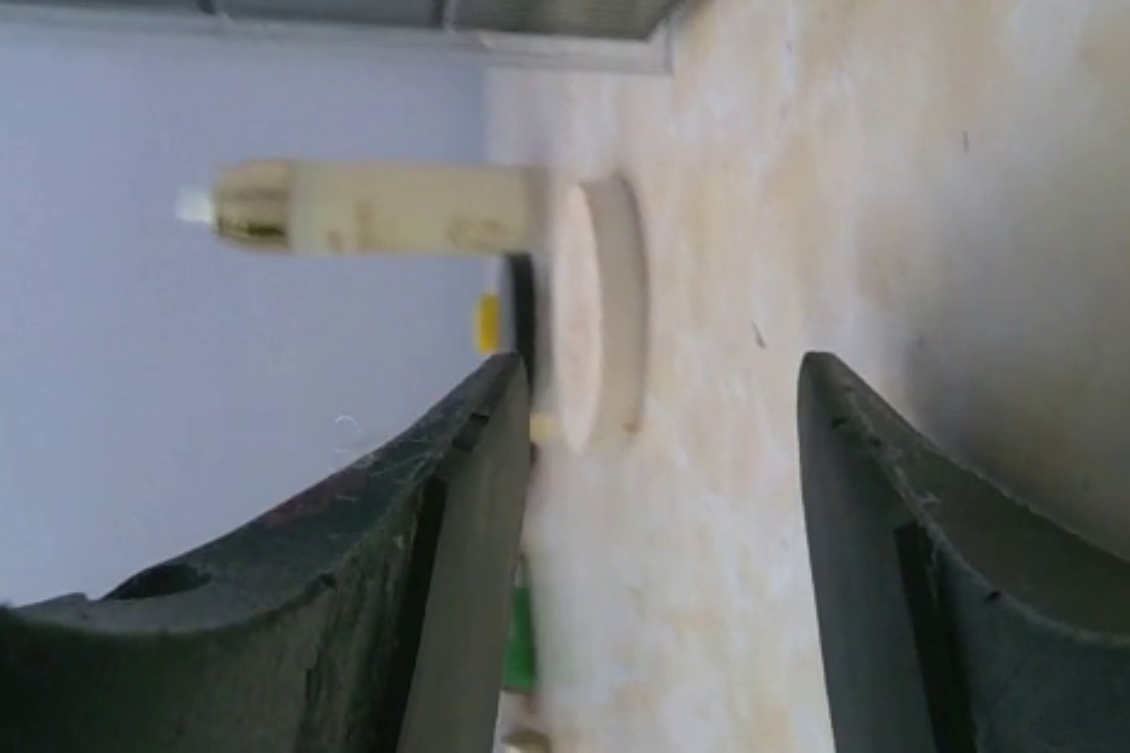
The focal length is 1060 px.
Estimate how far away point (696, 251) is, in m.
0.249
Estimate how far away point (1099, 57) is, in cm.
10.8
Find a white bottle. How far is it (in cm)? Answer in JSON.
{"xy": [312, 207], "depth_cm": 45.1}
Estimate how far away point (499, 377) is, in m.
0.131
